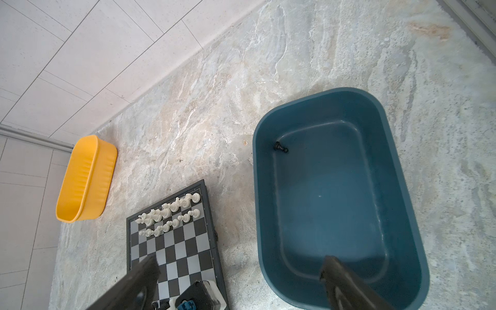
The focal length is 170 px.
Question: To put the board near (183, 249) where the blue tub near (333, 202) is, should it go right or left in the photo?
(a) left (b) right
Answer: b

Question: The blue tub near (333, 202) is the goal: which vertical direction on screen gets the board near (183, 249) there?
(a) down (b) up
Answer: b

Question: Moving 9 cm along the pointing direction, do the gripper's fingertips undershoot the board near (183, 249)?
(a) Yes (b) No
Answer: a

